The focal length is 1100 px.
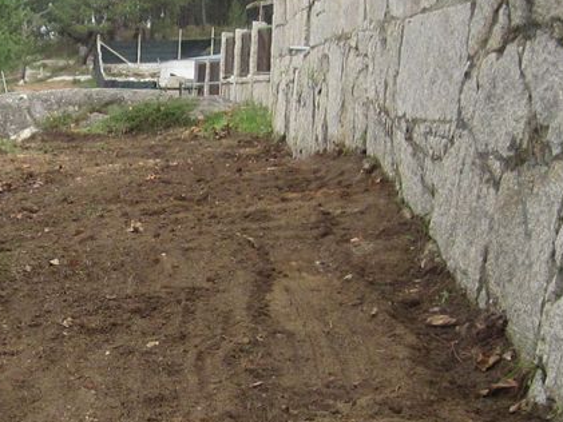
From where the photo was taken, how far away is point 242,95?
700 inches

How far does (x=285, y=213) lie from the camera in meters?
6.67

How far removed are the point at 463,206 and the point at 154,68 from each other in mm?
36388

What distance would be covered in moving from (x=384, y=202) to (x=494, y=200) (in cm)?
204

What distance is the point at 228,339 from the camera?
4.65 meters

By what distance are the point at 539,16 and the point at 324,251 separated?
2.02 metres

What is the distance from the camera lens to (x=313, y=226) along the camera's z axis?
625cm

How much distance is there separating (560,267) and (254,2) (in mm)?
16002

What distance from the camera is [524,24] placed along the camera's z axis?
425 centimetres

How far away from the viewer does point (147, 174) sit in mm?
9852

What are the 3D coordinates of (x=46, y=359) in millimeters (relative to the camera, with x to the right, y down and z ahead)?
(-1015, 645, 4681)

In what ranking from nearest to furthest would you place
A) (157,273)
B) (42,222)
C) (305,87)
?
1. (157,273)
2. (42,222)
3. (305,87)

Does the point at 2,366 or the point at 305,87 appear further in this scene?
the point at 305,87

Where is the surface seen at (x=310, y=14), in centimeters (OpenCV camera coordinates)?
(27, -194, 1112)

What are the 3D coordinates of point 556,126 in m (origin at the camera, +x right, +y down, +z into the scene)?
(0.90, -0.28, 3.82)

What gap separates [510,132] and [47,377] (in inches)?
81.1

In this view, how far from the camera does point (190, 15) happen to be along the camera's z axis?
52180mm

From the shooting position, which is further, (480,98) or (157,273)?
(157,273)

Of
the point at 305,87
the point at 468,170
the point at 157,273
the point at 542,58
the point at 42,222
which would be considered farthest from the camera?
the point at 305,87

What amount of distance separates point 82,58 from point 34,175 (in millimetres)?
42106

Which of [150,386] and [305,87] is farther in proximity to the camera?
[305,87]

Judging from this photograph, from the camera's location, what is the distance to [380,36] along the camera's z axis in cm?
728

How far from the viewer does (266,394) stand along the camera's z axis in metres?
4.09
